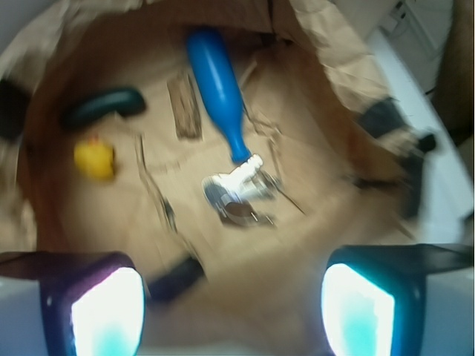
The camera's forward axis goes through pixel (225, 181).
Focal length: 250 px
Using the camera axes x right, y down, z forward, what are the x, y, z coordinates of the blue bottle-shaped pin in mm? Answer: -13, -101, 203
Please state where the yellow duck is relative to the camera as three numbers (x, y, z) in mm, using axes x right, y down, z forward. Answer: -108, -23, 196
